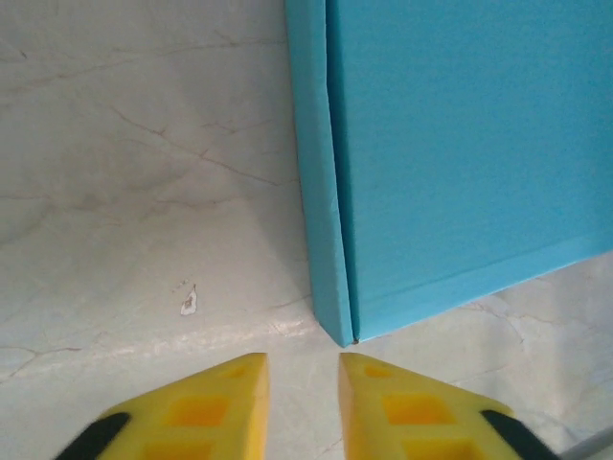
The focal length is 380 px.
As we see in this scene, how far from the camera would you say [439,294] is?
14.8 cm

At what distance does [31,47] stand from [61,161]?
0.032 metres

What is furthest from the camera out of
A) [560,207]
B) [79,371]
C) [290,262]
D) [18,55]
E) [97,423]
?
[560,207]

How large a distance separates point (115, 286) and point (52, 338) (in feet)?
0.080

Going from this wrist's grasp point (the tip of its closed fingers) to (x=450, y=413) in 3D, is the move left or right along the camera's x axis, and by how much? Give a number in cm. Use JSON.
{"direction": "right", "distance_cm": 2.5}

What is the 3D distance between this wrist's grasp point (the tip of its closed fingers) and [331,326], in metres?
0.052

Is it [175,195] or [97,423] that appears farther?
[175,195]

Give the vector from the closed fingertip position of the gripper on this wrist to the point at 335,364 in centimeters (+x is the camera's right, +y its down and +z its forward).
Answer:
(1.5, 2.6, 7.9)

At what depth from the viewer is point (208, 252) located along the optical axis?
0.137 m

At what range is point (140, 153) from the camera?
0.397ft

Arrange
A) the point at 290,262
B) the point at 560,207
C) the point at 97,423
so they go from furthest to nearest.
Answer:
the point at 560,207 > the point at 290,262 > the point at 97,423

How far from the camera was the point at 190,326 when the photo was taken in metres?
0.138

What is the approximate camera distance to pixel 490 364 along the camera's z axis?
0.225m

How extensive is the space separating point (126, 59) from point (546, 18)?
16.1 centimetres

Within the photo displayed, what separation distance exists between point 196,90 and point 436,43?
8.4 cm

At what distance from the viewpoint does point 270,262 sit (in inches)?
5.84

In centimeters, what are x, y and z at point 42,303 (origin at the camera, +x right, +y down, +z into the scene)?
(-8.0, 2.2, 11.6)

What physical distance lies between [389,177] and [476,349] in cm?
14.1

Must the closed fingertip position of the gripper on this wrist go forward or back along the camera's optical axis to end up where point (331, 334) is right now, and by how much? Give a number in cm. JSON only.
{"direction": "forward", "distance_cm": 5.2}

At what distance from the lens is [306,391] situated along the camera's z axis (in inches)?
6.57

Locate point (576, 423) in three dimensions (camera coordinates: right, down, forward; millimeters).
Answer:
(211, 147, 286)

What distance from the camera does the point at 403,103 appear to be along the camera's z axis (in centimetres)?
12.7

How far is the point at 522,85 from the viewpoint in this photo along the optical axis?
0.494 feet

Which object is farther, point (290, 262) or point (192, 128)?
point (290, 262)

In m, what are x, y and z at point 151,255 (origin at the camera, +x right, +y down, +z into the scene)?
(-0.051, 0.008, 0.128)

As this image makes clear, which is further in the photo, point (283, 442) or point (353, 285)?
point (283, 442)

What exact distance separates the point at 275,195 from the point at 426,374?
13.1cm
